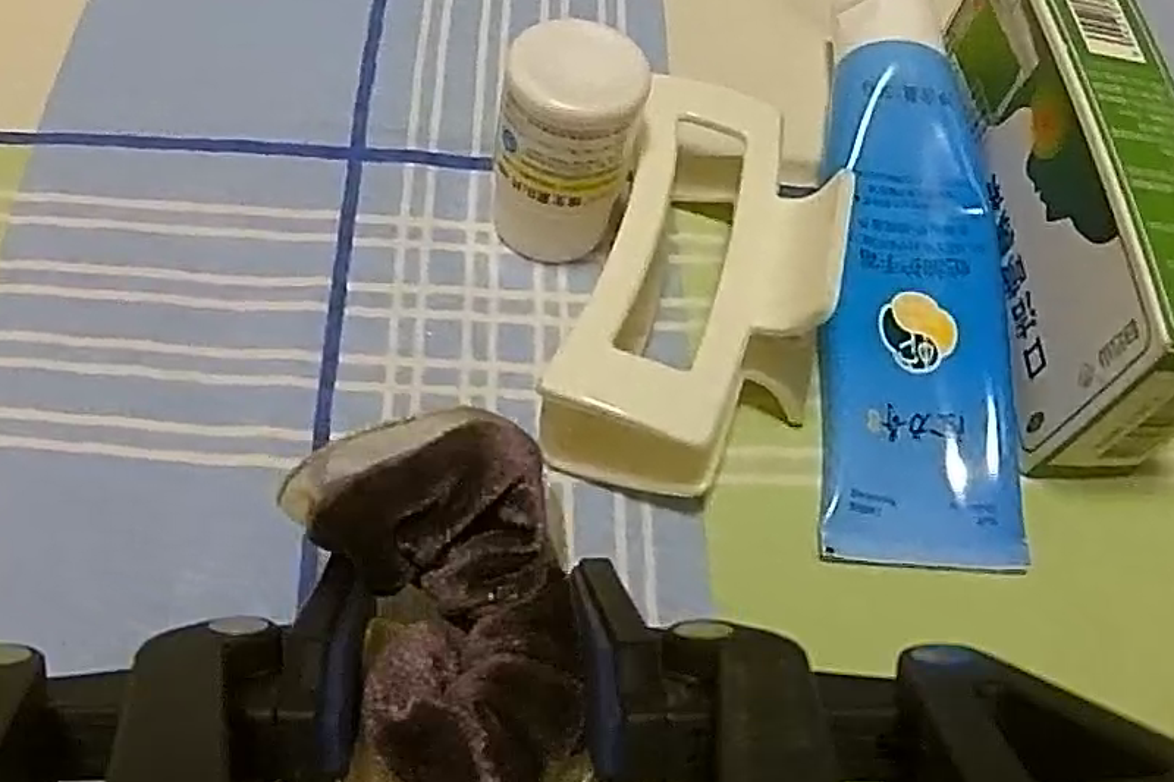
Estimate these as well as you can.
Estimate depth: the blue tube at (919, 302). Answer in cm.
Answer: It's about 21.9 cm away.
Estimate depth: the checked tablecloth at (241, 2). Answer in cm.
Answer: It's about 26.5 cm away.
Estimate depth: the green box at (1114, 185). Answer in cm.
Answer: It's about 18.2 cm away.
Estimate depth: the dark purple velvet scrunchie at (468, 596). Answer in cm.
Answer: It's about 13.6 cm away.
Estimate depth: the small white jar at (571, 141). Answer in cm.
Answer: It's about 20.1 cm away.
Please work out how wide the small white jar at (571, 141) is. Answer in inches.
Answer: Somewhere near 1.0 in.
